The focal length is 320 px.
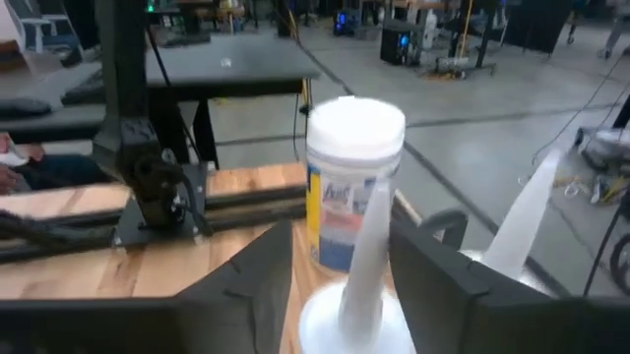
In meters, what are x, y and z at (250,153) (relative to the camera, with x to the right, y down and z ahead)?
(-0.490, -0.195, 2.524)

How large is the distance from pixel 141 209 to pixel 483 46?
203.89 inches

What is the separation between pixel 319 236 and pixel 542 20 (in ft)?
19.651

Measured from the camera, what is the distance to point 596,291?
1.431m

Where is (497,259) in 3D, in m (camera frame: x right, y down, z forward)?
(0.077, 0.034, 0.131)

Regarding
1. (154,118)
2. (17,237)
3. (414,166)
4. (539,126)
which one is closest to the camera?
(17,237)

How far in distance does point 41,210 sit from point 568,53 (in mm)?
6922

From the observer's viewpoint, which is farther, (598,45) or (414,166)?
(598,45)

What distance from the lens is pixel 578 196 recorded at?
2.037m

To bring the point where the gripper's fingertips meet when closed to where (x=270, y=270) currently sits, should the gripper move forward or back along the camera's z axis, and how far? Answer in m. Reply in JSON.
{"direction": "back", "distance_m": 0.039}

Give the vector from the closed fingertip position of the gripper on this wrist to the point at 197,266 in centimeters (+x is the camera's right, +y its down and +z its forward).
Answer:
(-16.9, 10.4, 32.9)

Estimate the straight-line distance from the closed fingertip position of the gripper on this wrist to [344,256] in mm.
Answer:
293

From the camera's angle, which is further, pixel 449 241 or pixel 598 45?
pixel 598 45

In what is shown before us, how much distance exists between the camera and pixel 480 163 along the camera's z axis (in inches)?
94.87

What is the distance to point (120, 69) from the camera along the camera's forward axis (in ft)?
1.222

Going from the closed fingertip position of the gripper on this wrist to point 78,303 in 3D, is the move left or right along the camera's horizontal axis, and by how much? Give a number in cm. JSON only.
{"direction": "left", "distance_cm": 3.6}

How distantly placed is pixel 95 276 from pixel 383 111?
43.0 centimetres

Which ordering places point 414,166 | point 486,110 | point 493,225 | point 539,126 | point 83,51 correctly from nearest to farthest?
point 493,225 < point 414,166 < point 539,126 < point 486,110 < point 83,51

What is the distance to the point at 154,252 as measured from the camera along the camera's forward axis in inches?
18.16

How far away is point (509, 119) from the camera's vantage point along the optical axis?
3.105 meters

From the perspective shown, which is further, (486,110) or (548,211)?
(486,110)

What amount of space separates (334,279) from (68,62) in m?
5.099

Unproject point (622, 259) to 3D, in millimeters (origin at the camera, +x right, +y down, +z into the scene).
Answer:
(1525, 396, 1552)

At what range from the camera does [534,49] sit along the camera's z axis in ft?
15.987

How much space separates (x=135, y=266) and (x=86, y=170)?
80.1cm

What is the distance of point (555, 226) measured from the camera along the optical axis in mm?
1802

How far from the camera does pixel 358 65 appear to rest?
15.782 ft
